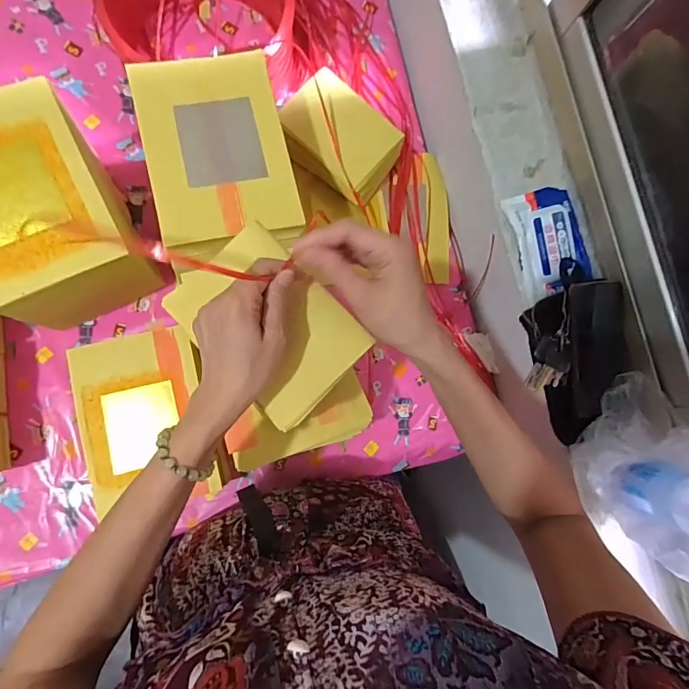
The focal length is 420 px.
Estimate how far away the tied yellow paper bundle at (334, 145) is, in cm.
66.5
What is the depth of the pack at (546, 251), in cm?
58.6
